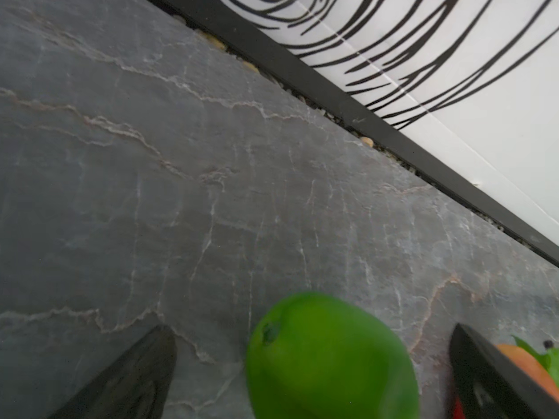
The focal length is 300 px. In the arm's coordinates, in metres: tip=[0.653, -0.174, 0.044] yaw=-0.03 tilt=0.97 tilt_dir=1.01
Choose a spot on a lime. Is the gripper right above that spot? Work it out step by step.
Lime: pixel (329, 362)
Where the gripper would land: (311, 340)
Offset right in the image ≈ 0.001 m
Offset up in the image ≈ -0.004 m
Image right, in the arm's axes = (cos(yaw), sin(yaw)) = (cos(-0.03), sin(-0.03)) = (1.000, -0.030)
Image up, in the arm's axes = (-sin(yaw), cos(yaw)) = (0.030, 1.000)
Move = offset right * image right + offset up * image up = 0.001 * (1.000, -0.030) + (-0.004) * (0.030, 1.000) = (0.001, -0.004) m
Target = tip + move = (0.653, -0.174) + (0.001, -0.004) = (0.654, -0.178) m
Length of the move = sqrt(0.001^2 + (-0.004)^2) = 0.004 m
Lined up (within 0.02 m)? 0.004 < 0.02, so yes
